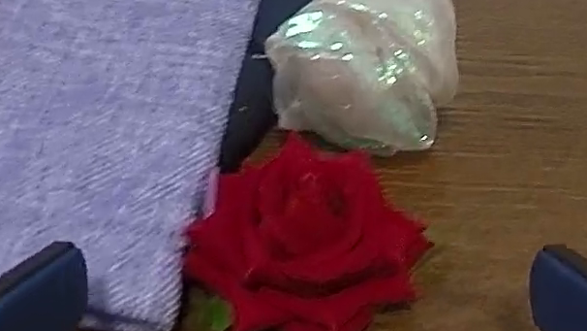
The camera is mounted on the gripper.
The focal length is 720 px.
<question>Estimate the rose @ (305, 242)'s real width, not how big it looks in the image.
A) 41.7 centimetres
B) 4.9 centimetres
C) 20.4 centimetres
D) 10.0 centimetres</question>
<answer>B</answer>
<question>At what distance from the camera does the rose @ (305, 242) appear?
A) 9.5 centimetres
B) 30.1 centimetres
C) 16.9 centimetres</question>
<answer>C</answer>
